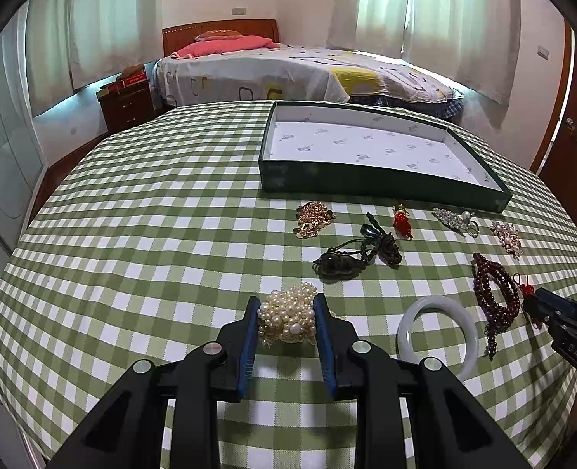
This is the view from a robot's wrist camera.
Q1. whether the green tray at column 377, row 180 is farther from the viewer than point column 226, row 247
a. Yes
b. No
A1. a.

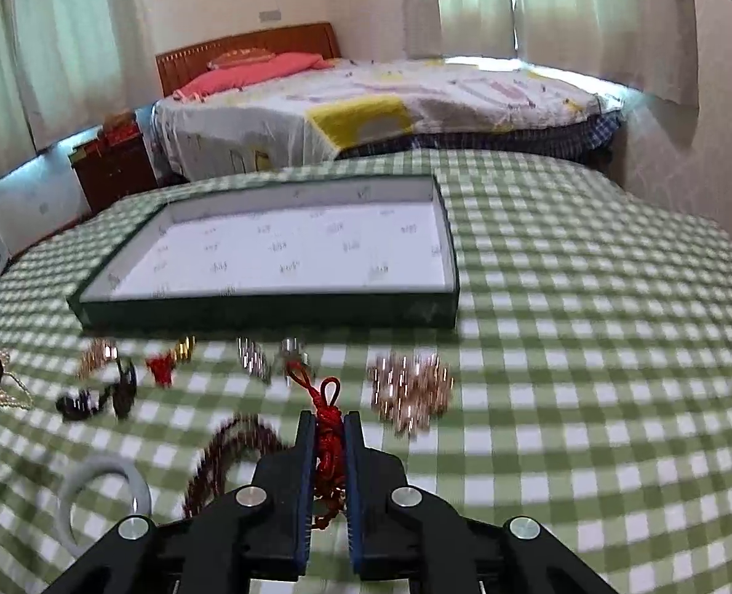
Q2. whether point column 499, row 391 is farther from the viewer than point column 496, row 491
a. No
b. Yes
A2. b.

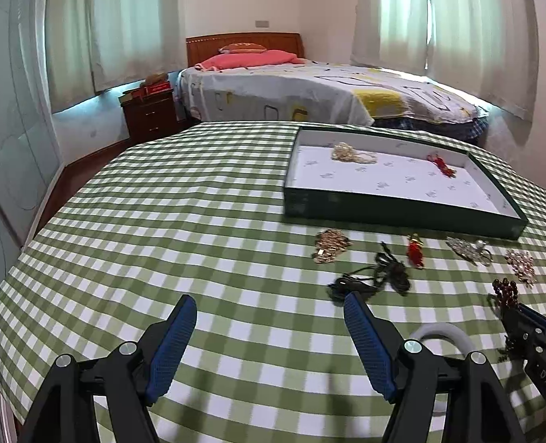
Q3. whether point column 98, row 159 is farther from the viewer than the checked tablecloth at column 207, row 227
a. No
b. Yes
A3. b.

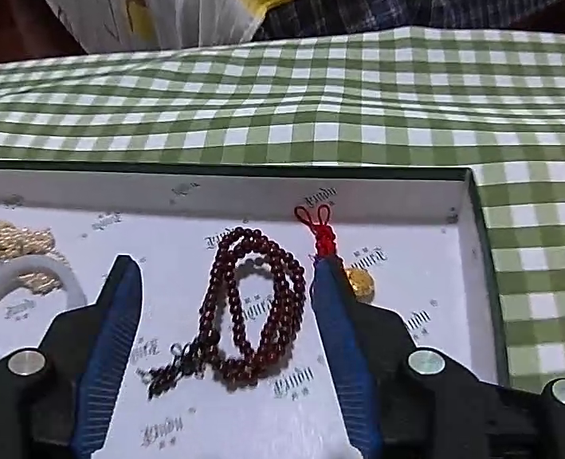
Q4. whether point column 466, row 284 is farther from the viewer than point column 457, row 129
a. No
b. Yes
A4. a.

